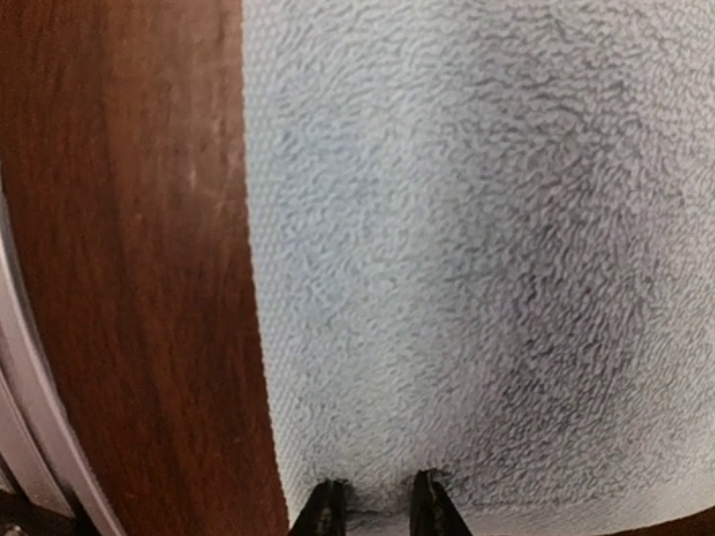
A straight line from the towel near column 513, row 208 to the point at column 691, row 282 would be four centimetres long.
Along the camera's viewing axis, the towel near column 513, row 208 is seven centimetres out.
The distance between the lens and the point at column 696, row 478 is nine centimetres.
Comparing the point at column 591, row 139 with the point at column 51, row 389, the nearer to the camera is the point at column 591, row 139.
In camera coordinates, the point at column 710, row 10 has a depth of five centimetres.
